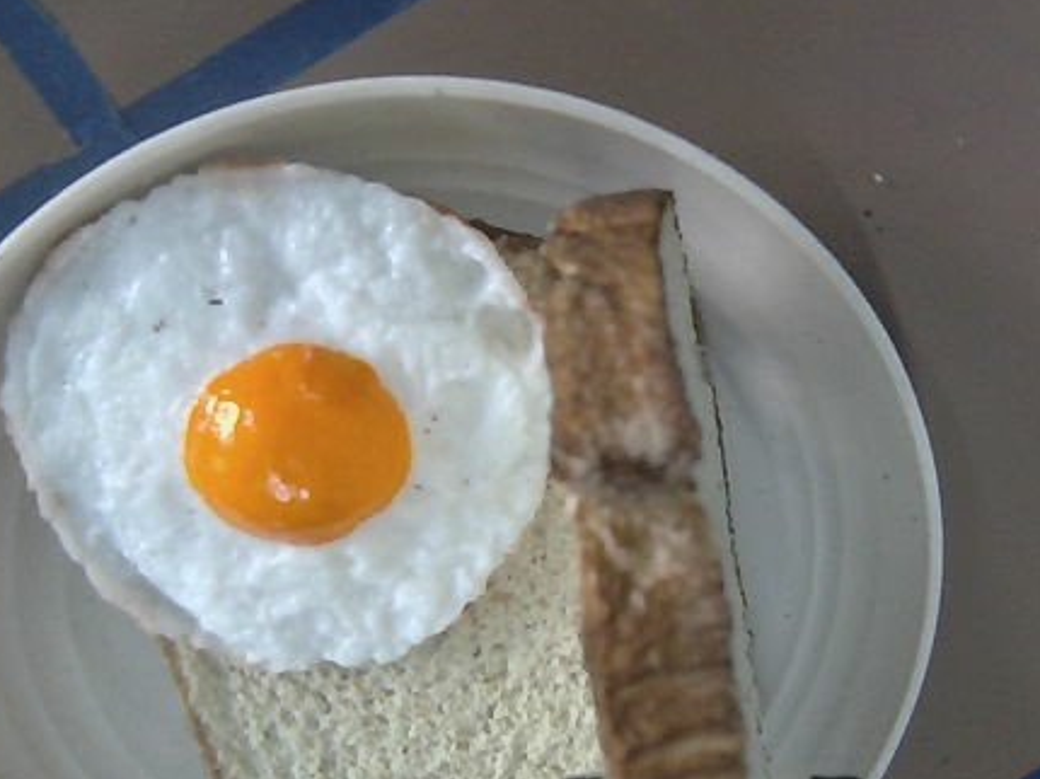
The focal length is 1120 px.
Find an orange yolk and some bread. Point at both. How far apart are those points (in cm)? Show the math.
Orange yolk: at (298, 434), depth: about 18.1 cm
Bread: at (663, 639), depth: about 11.8 cm
Offset in the image plane: about 6.1 cm
Depth offset = 18.1 - 11.8 = 6.3 cm
Total distance = sqrt(offset in the image plane^2 + depth offset^2) = sqrt(6.1^2 + 6.3^2) = 8.8 cm
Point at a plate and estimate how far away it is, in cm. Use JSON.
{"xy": [25, 712], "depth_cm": 21.2}
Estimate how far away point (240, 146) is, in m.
0.18
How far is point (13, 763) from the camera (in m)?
0.21
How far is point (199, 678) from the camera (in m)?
0.21
